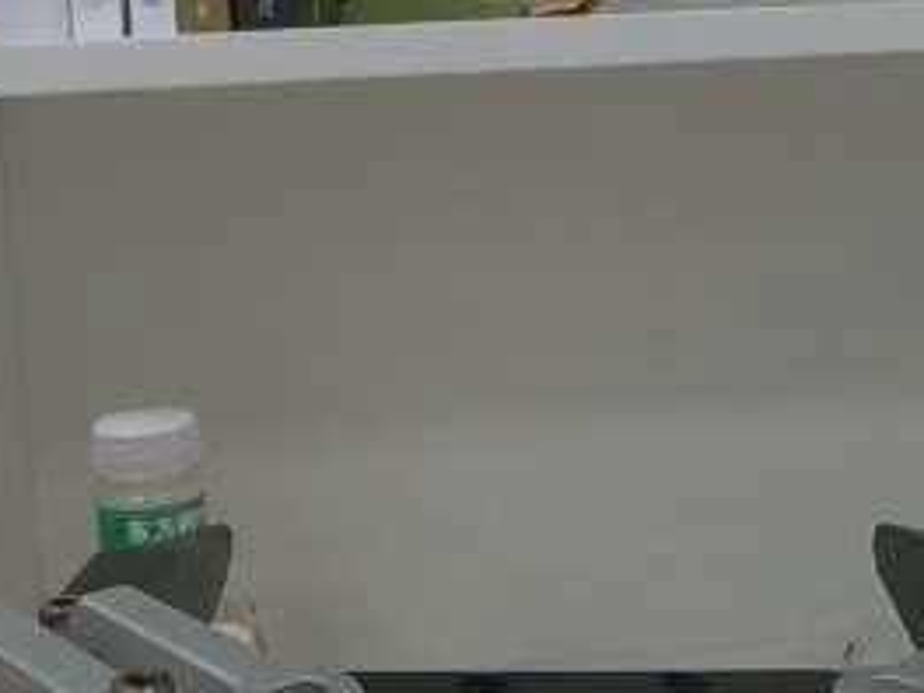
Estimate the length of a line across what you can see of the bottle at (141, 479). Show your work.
Real span ≈ 3.9 cm
Edge pixels: (97, 482), (201, 475)
Span in pixels = √((201 − 97)² + (482 − 475)²) = 104 px
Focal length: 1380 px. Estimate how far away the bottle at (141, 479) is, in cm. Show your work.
Depth = focal length × real span ÷ span in pixels = 1380 × 3.9 ÷ 104 = 51.8 cm
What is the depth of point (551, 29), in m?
0.485
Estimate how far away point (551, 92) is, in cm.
73.4
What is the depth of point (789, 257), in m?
0.756
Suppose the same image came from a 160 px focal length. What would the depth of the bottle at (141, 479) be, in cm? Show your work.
Depth = focal length × real span ÷ span in pixels = 160 × 3.9 ÷ 104 = 6.0 cm
